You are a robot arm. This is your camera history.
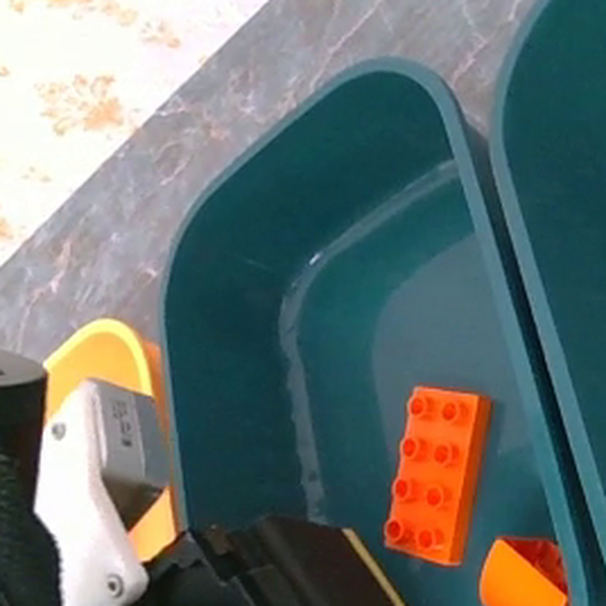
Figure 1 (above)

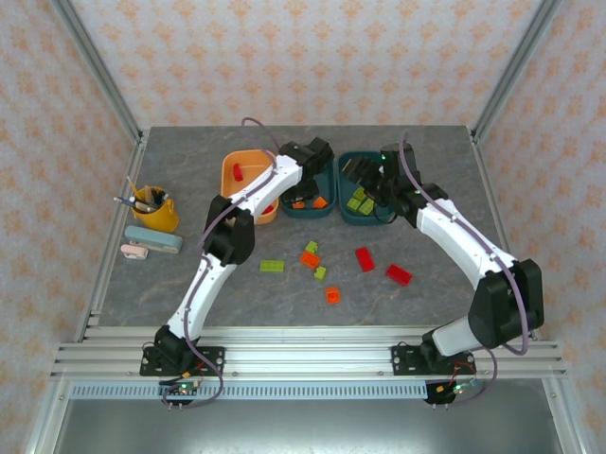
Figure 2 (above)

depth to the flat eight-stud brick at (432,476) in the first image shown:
33.3 cm
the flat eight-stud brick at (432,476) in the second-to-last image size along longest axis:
6.4 cm
